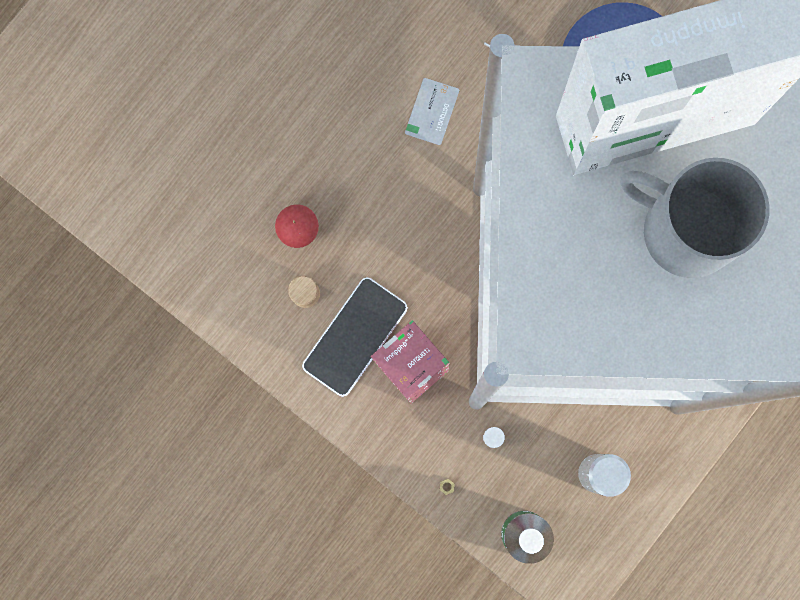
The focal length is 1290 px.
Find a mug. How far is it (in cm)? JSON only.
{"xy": [701, 215], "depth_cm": 114.4}
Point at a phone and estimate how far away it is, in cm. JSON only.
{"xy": [354, 336], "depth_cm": 178.8}
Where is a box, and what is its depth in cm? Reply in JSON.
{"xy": [677, 79], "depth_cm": 93.7}
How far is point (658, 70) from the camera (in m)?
0.938
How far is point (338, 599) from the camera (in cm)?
246.9
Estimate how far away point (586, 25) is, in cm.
182.4
